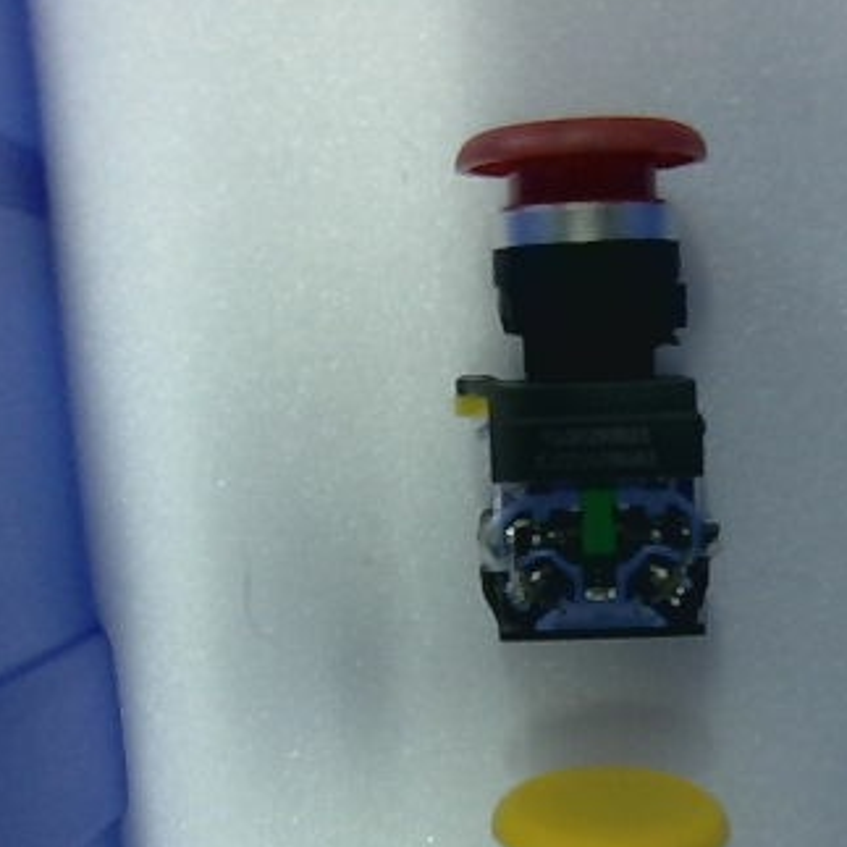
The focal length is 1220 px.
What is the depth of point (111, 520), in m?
0.213
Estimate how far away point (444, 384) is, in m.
0.210
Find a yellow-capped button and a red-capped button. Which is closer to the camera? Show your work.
Yellow-capped button: pixel (609, 829), depth: about 19.7 cm
Red-capped button: pixel (596, 156), depth: about 17.6 cm
Depths: 17.6 < 19.7
Closer: red-capped button
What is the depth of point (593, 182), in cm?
17.8
